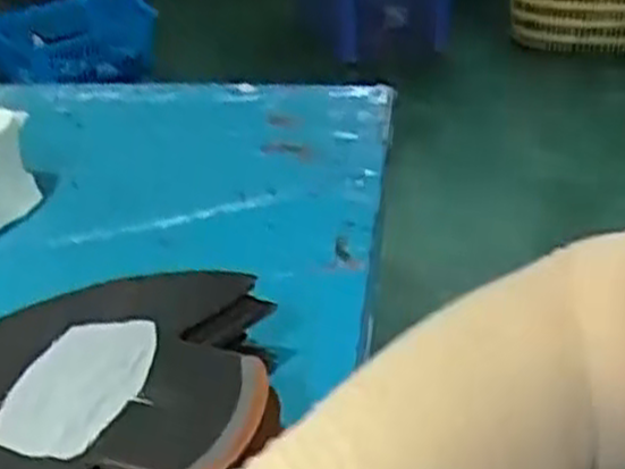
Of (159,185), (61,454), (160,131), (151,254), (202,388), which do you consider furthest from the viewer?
(160,131)

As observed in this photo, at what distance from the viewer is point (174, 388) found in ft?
1.331

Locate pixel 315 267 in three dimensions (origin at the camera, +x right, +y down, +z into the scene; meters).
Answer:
(0.003, 0.022, 0.574)

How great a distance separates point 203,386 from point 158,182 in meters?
0.307

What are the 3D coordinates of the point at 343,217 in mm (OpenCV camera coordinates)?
(22, -11, 625)

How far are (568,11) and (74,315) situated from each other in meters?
2.490

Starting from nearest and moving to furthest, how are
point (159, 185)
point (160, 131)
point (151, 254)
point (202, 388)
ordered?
1. point (202, 388)
2. point (151, 254)
3. point (159, 185)
4. point (160, 131)

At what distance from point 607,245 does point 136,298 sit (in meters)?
0.239

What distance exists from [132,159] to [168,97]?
11.5 centimetres

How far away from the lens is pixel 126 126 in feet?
2.539

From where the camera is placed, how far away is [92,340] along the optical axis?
42.7 cm

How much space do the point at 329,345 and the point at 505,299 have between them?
212 millimetres

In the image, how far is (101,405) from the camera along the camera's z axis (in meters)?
0.381

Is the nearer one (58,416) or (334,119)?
(58,416)

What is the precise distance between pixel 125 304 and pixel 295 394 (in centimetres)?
9.7

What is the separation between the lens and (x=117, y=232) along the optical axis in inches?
24.12

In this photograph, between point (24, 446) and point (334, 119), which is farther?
point (334, 119)

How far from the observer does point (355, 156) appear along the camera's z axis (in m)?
0.706

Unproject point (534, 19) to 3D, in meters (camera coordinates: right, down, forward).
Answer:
(0.679, -0.644, 2.779)

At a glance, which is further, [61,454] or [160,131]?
[160,131]

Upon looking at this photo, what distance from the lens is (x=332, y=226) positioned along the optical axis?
0.615 meters

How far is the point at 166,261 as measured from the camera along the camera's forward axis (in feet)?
1.998

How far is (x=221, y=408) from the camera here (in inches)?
15.82
